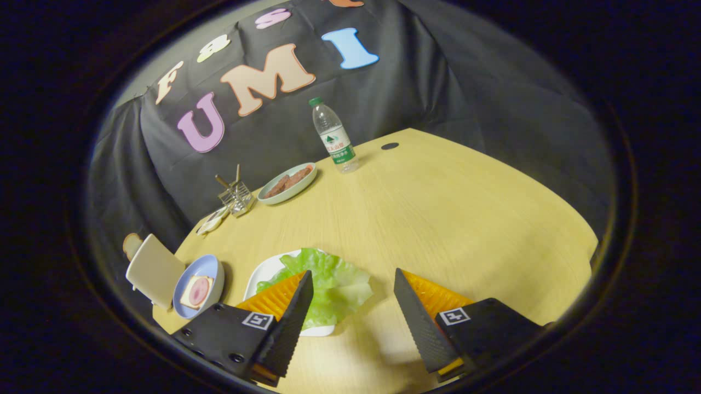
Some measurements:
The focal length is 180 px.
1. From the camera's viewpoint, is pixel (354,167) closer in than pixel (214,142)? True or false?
true
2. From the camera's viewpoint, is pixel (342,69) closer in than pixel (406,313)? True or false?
false
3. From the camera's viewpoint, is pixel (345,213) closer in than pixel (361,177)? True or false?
true
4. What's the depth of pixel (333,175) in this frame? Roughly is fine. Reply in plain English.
53 centimeters.
